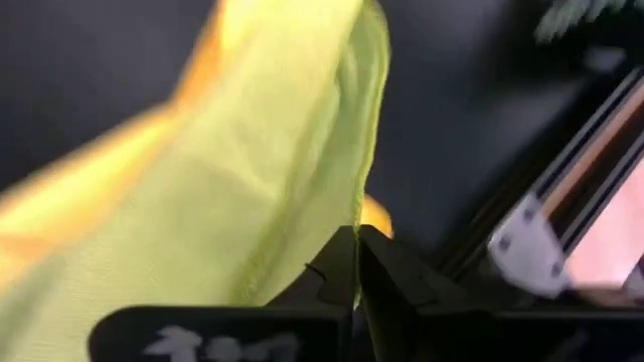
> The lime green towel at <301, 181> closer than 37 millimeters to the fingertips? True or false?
False
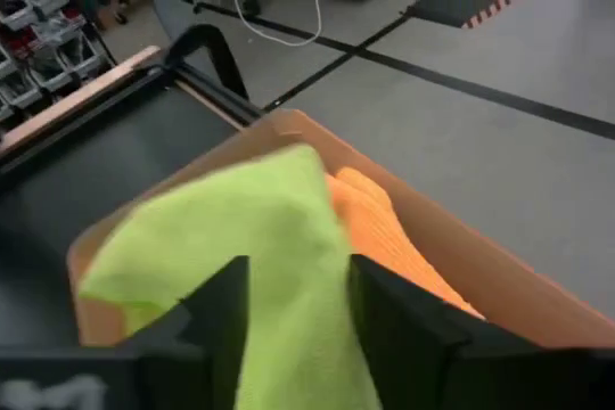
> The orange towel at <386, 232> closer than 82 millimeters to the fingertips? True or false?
True
